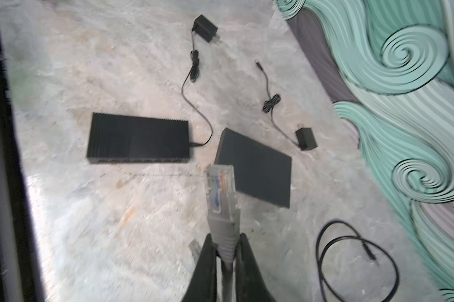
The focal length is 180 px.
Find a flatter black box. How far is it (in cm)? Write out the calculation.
Position in the image: (127, 139)
Opposite edges: (138, 117), (138, 162)
Size in the image = 162 - 117 = 45 px
Real size: about 6.8 cm
Distance = focal length * real size / size in the image = 180 * 6.8 / 45 = 27.2 cm
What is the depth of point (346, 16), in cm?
51.8
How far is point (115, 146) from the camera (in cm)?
25.6
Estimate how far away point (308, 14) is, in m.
0.60
